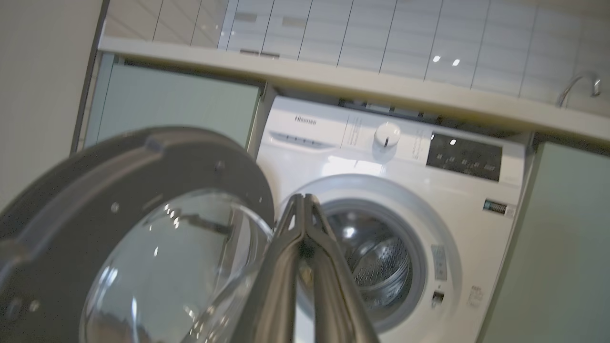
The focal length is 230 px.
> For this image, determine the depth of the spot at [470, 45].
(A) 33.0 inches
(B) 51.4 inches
(A)
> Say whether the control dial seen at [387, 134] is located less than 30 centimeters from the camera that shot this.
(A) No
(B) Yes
(A)
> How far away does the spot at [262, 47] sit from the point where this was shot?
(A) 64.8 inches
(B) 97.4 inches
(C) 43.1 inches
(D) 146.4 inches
(C)
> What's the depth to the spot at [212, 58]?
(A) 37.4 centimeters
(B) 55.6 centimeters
(B)
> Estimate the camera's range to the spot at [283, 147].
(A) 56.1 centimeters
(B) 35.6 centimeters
(A)
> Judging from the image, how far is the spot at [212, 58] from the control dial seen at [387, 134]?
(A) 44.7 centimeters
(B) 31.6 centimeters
(A)
